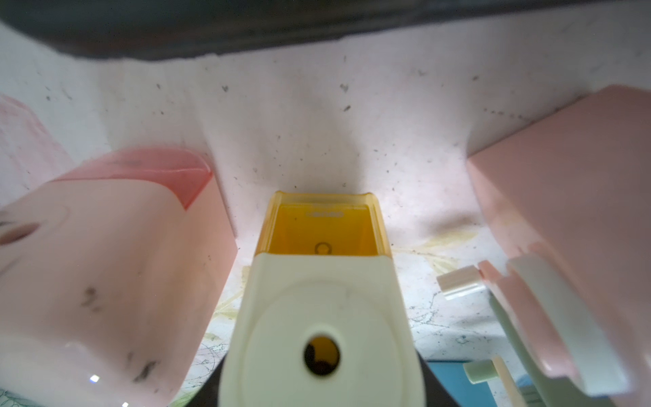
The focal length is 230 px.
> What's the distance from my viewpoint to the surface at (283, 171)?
The surface at (283, 171) sits about 11.3 centimeters away.
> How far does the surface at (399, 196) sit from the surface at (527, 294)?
About 6.2 centimeters apart.
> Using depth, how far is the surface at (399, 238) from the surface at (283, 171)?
Straight line: 7.6 centimeters.
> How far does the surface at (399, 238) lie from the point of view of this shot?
I'd say 13.3 centimeters.
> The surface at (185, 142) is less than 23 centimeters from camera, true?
yes
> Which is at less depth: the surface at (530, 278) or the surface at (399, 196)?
The surface at (530, 278) is nearer the lens.
